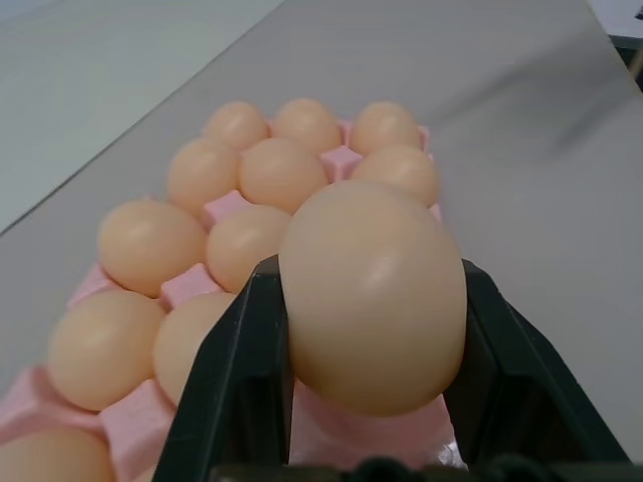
depth check: the spot at pixel <117, 379> beyond the spot at pixel <550, 162>?
A) No
B) Yes
A)
From the camera, how far is the spot at pixel <318, 333>?
A) 6.9cm
B) 4.0cm
A)
Tell me which of the spot at pixel <488, 305> and the spot at pixel <159, 382> is more distant from the lens.
A) the spot at pixel <159, 382>
B) the spot at pixel <488, 305>
A)
